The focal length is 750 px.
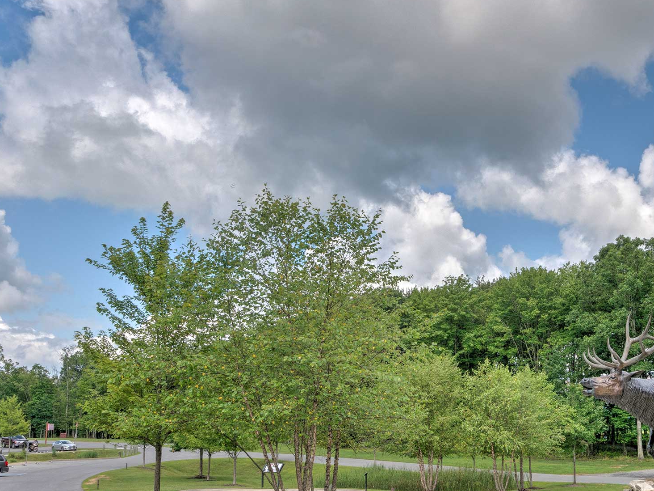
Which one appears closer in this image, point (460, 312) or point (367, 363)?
point (367, 363)

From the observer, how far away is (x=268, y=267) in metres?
17.8

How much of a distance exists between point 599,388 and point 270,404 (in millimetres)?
8832

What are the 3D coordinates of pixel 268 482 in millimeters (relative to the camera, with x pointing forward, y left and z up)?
(37939, 2606, -11733)

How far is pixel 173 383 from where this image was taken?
19469mm

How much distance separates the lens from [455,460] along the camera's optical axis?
172 feet

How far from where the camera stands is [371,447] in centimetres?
3292

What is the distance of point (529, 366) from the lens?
200 ft

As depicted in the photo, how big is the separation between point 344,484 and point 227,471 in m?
13.4

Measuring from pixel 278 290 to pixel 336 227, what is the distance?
1960 mm

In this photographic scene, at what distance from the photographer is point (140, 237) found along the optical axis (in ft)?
71.9

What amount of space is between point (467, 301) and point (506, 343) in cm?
654

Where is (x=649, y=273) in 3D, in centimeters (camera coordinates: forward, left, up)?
(5561, -2544, -216)

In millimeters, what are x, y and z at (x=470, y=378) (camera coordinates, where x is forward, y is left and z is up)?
(32841, -6484, -5980)

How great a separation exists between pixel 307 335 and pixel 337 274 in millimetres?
1664

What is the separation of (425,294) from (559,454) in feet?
88.7

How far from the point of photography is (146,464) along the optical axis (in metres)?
52.9

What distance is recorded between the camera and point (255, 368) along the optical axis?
1698cm

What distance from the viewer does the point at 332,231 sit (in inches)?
704
